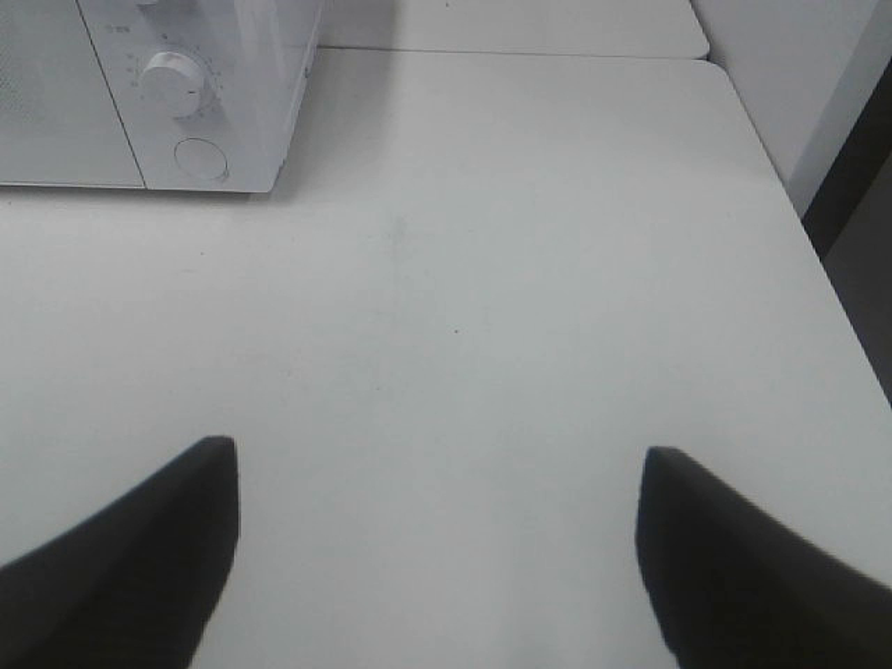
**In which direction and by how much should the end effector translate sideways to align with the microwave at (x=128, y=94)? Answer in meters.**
0.193 to the left

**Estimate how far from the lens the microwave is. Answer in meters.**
0.443

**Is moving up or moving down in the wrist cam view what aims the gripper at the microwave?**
up

